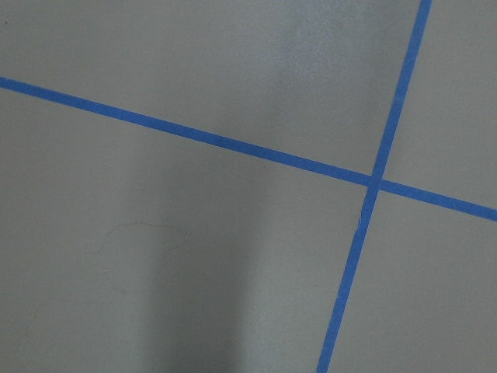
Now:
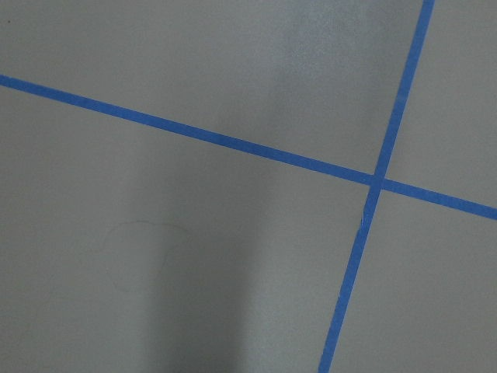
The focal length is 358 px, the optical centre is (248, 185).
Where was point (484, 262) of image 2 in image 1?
[481, 262]
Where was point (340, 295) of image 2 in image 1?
[338, 296]
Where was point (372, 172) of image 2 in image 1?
[369, 173]
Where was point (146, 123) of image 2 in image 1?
[143, 125]
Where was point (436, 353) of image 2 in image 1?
[433, 353]
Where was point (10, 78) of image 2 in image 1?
[6, 79]
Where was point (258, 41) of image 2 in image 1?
[255, 42]
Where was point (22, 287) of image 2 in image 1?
[20, 289]
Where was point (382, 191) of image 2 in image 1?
[380, 192]
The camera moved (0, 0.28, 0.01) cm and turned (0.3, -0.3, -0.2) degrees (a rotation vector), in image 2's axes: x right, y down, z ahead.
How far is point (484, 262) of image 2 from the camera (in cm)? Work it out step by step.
Same point in image 1: (481, 262)
Lens distortion: small
Corrected for the turn = (481, 262) rotated by (-0.3, 0.3, 0.2) degrees = (484, 265)
Parallax in y = 265 - 262 = 3 px, too small to triangulate
Estimated depth ≈ 32.3 cm
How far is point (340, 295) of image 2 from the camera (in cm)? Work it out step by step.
Same point in image 1: (338, 296)
Lens distortion: small
Corrected for the turn = (338, 296) rotated by (-0.3, 0.3, 0.2) degrees = (340, 299)
Parallax in y = 299 - 295 = 4 px, too small to triangulate
Estimated depth ≈ 33.1 cm
